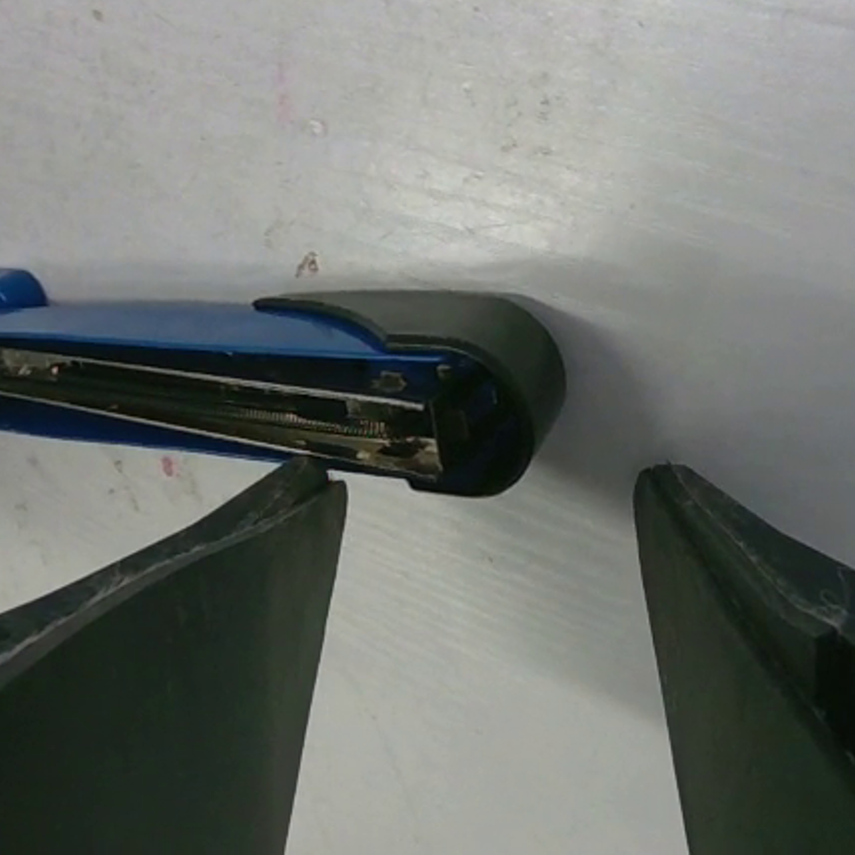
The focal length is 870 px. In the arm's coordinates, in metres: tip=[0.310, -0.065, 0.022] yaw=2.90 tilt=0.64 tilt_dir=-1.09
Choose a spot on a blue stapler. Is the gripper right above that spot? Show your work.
Blue stapler: pixel (389, 383)
Spot straight below the gripper: (486, 479)
Offset right in the picture: about -0.013 m
Offset up in the picture: about 0.018 m
Picture right, in the arm's axes = (cos(yaw), sin(yaw)) = (cos(2.90), sin(2.90)) = (-0.971, 0.239)
Picture up, in the arm's axes = (-sin(yaw), cos(yaw)) = (-0.239, -0.971)
Move = offset right * picture right + offset up * picture up = -0.013 * (-0.971, 0.239) + 0.018 * (-0.239, -0.971) = (0.008, -0.021) m
Target = tip + move = (0.310, -0.065) + (0.008, -0.021) = (0.318, -0.086) m
Length of the move = sqrt(0.008^2 + (-0.021)^2) = 0.022 m
Lined up (within 0.02 m)? 0.022 >= 0.02, so no
